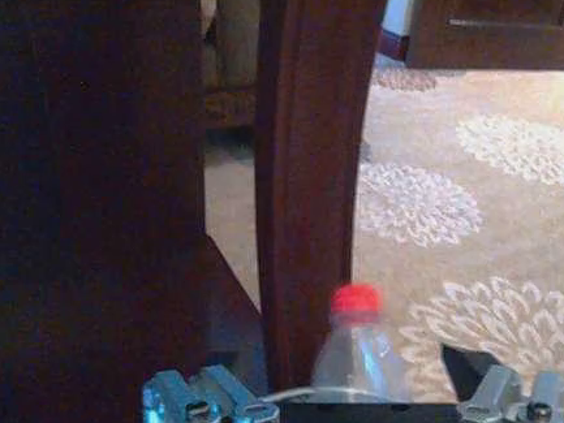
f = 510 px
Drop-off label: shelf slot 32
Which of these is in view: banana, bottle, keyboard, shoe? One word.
Bottle
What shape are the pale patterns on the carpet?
They are round, like flowers with many petals.
From the camera's point of view, is the spot at pixel <429, 323> or the spot at pixel <308, 14> farther away?
The spot at pixel <429, 323>
Does the spot at pixel <516, 286> lie beyond 2000 millimeters of the camera? Yes or no?
No
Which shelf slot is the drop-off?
Shelf slot 32
Who's closer to the camera, the spot at pixel <89, 143> or the spot @ <305, 160>?
The spot @ <305, 160>
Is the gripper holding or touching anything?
A clear plastic bottle is between the gripper's jaws, but it isn't plain whether they are touching it.
